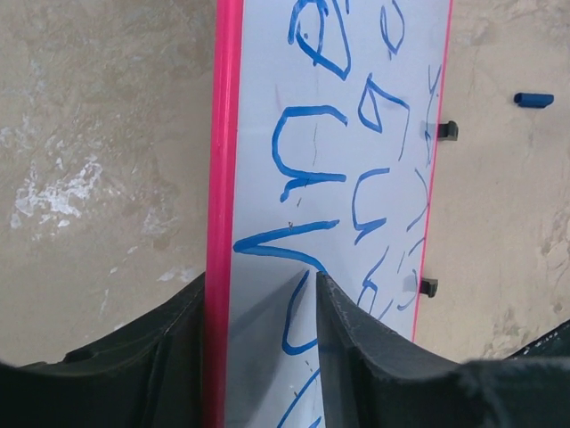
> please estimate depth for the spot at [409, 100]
Approx. 268 mm.
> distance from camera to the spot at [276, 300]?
Approx. 143 mm.
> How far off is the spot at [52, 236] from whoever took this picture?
Approx. 298 mm.
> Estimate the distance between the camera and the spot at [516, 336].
Approx. 443 mm.
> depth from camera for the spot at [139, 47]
Approx. 296 mm.
